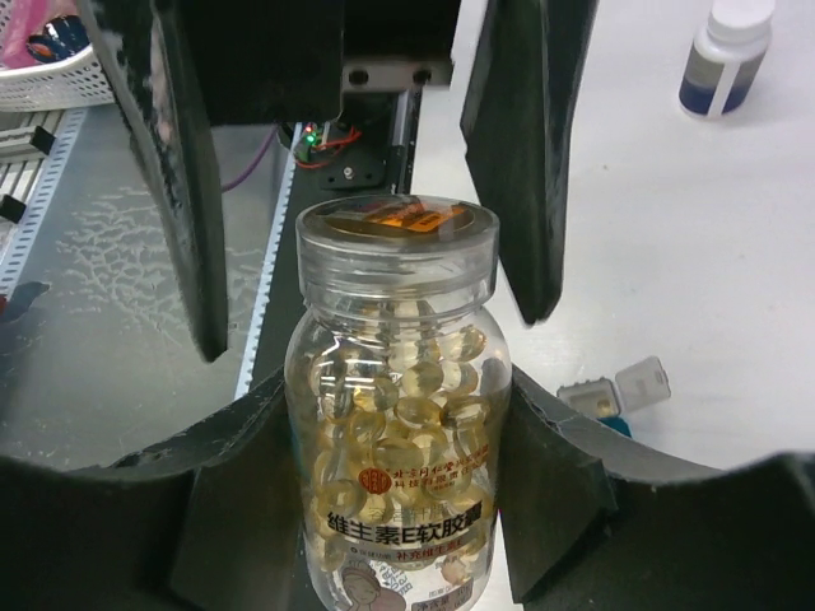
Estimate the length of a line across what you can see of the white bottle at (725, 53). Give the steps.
Real size ≈ 5.1 cm
Endpoints: (695, 41), (758, 67)
Size in the image = √((758 − 695)² + (67 − 41)²) = 68 px
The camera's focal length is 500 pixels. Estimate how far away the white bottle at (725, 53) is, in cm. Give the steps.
Depth = focal length × real size / size in the image = 500 × 5.1 / 68 = 37.5 cm
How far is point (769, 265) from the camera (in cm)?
35.8
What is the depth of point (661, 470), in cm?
6.4
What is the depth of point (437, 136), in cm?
48.9
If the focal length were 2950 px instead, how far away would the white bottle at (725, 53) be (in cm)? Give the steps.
Depth = focal length × real size / size in the image = 2950 × 5.1 / 68 = 221.2 cm
